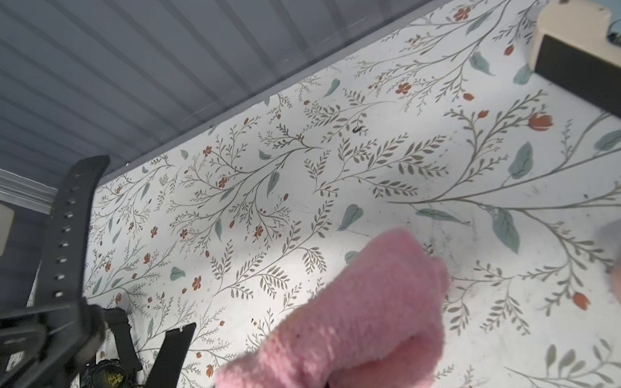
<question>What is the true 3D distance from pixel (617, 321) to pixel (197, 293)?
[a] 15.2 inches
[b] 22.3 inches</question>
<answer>[a] 15.2 inches</answer>
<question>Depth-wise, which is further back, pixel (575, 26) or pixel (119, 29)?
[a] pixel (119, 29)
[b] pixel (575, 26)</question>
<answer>[a] pixel (119, 29)</answer>
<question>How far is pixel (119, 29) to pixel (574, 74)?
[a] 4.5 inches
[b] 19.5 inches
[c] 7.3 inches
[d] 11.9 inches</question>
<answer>[b] 19.5 inches</answer>
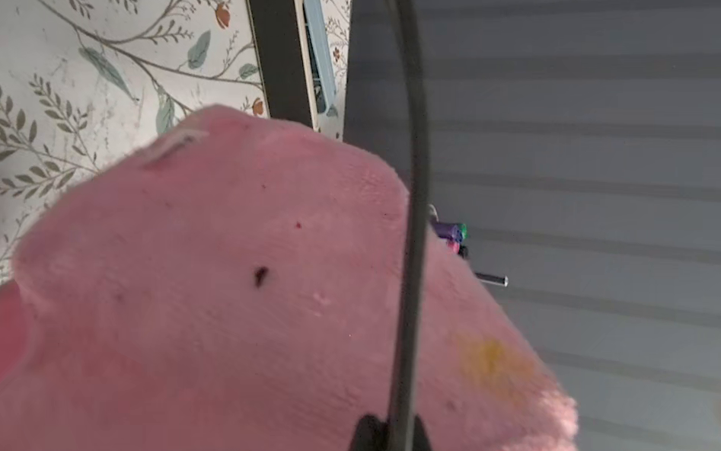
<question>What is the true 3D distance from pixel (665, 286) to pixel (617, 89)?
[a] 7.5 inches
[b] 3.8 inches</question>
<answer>[a] 7.5 inches</answer>
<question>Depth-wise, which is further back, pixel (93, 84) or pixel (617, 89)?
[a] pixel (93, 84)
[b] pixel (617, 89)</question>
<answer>[b] pixel (617, 89)</answer>
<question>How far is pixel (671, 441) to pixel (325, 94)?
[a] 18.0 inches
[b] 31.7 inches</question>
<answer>[a] 18.0 inches</answer>
